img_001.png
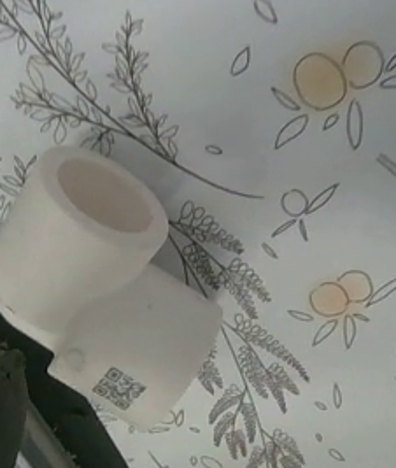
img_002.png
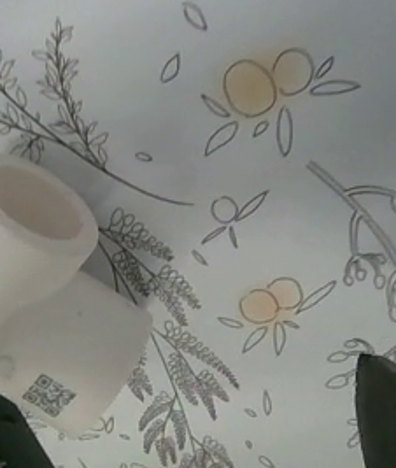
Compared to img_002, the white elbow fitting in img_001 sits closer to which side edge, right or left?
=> right
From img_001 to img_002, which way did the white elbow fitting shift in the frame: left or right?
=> left
